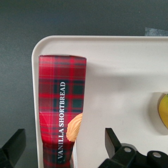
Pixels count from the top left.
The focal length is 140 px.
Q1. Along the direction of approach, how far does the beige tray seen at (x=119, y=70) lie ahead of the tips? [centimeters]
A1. 7.3 centimeters

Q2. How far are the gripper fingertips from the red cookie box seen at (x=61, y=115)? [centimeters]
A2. 5.2 centimeters

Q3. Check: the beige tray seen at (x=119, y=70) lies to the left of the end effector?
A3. no

